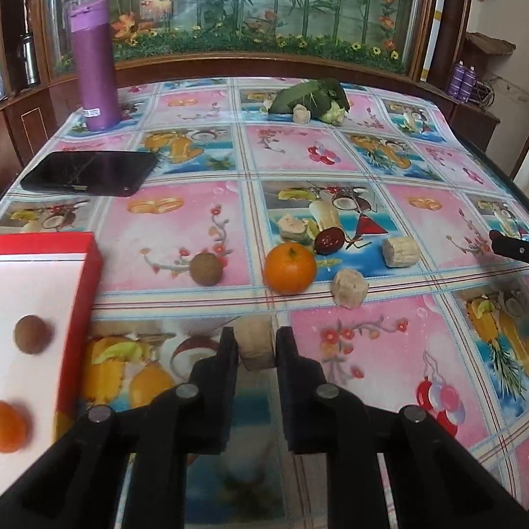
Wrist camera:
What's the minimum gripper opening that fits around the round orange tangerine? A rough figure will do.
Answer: 34 mm
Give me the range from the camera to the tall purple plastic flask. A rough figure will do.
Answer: 301 mm
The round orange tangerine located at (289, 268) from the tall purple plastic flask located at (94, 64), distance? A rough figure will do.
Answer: 411 mm
